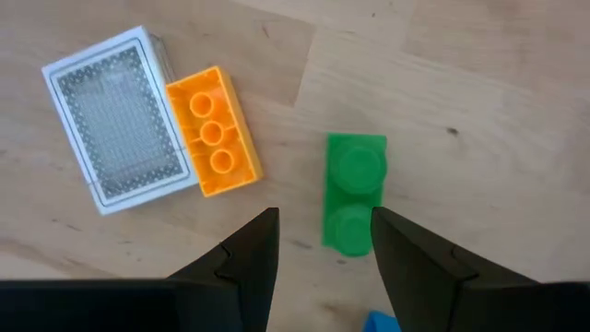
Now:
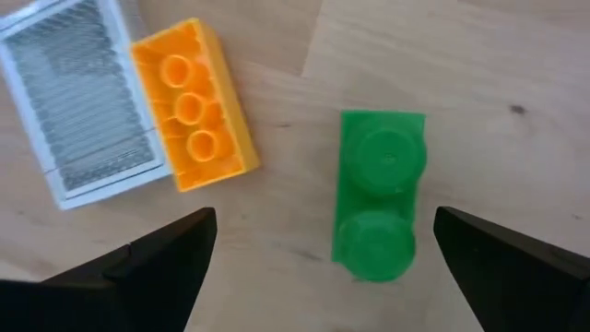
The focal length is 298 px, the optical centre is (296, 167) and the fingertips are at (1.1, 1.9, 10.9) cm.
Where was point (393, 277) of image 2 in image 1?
[367, 252]
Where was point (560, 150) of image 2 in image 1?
[482, 160]
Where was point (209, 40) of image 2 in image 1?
[227, 82]
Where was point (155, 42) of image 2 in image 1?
[185, 84]
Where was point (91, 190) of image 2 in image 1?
[128, 197]
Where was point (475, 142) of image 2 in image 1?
[423, 155]
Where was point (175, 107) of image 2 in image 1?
[200, 132]
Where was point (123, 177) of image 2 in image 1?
[155, 186]
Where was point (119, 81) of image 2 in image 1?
[153, 111]
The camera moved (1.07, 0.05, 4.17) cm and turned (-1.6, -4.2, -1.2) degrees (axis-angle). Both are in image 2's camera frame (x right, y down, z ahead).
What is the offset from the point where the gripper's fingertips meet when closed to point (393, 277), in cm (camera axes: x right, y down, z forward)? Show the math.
Same point in image 1: (367, 252)
Lens distortion: small
Without the rotation = (367, 252) rotated by (1.6, 4.2, 1.2) degrees = (388, 246)
Disparity in y = 246 - 277 = -31 px
Pixels from centre = 246 - 167 = 79 px
Depth = (focal length · move down - pixels from centre · move ahead) / disparity = (298 · 0.05 - 79 · 4.17) / (-31) = (14.9 - 329.43) / (-31) = -314.53 / (-31) = 10.1 cm
Right of the camera = (x - centre x) · depth / focal length = (393 - 296) · 10.1 / 298 = 3.3 cm
Down from the camera = (y - centre y) · depth / focal length = (277 - 167) · 10.1 / 298 = 3.7 cm
From the fingertips = (right, down, depth) - fingertips = (3.3, 3.7, 10.1) - (1.1, 1.9, 10.9) = (2.2, 1.8, -0.8) cm
Is that point where the fingertips would close? maybe
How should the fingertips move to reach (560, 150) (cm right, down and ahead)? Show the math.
Same point in image 1: (482, 160)
Lens distortion: small
Without the rotation = (482, 160) rotated by (1.6, 4.2, 1.2) degrees = (514, 155)
Disparity in x = 514 - 560 = -46 px
Pixels from centre = 514 - 296 = 218 px
Depth = (focal length · move right - pixels from centre · move ahead) / disparity = (298 · 1.07 - 218 · 4.17) / (-46) = (318.86 - 909.06) / (-46) = -590.2 / (-46) = 12.8 cm
Right of the camera ≈ 11.5 cm
Down from the camera ≈ -0.7 cm
From the fingertips = (right, down, depth) - fingertips = (11.5, -0.7, 12.8) - (1.1, 1.9, 10.9) = (10.4, -2.6, 1.9) cm
Is that point where the fingertips would close? no
